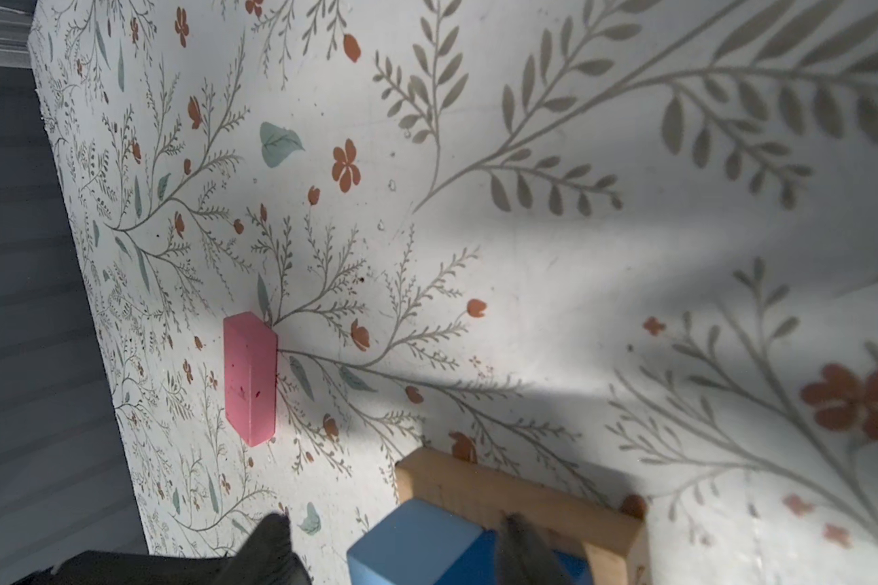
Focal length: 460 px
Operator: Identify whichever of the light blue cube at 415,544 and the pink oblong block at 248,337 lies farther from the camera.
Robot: The pink oblong block is more distant.
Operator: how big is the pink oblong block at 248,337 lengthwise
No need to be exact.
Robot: I make the pink oblong block at 248,337 about 7 centimeters.
